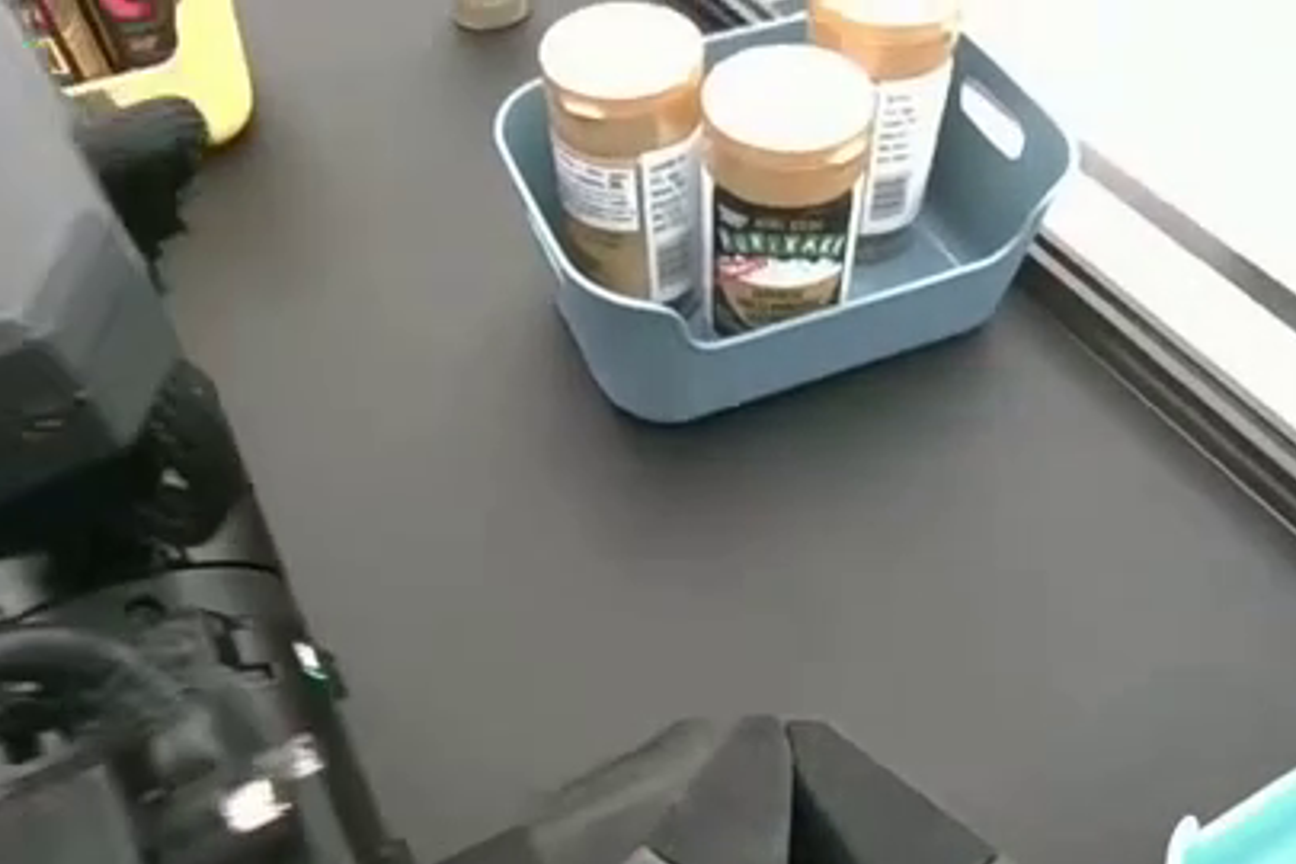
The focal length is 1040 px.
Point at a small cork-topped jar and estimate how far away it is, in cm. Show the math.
Pixel: (785, 91)
Edge pixels: (711, 191), (858, 186)
Span in the image = √((858 − 711)² + (191 − 186)²) = 147 px
True span ≈ 5.1 cm
Depth = focal length × true span / span in the image = 1040 × 5.1 / 147 = 36.1 cm
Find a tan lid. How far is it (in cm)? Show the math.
Pixel: (619, 49)
Edge pixels: (539, 51), (702, 51)
Span in the image = 702 − 539 = 163 px
True span ≈ 5.8 cm
Depth = focal length × true span / span in the image = 1040 × 5.8 / 163 = 37.0 cm
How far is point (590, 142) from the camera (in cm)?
36.9
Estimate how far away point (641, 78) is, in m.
0.358
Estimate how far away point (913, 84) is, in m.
0.399
